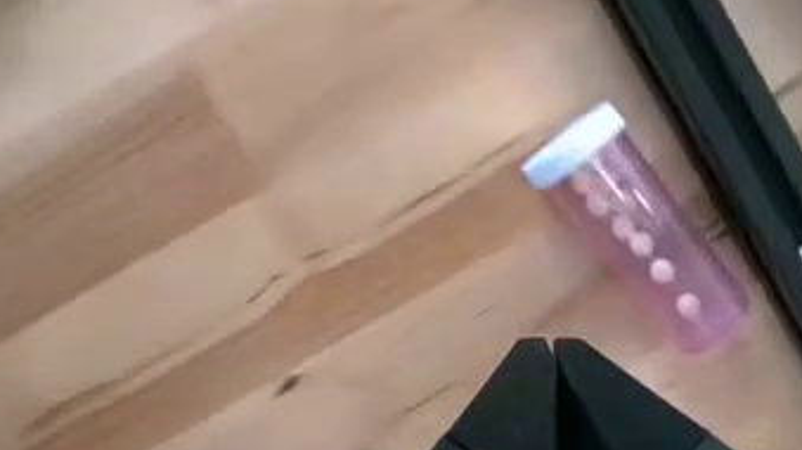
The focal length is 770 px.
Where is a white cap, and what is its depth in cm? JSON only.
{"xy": [597, 126], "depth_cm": 20.5}
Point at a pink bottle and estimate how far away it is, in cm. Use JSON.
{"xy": [592, 174], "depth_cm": 20.5}
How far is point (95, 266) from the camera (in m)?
0.200
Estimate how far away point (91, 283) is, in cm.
20.0
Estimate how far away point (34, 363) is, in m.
0.201
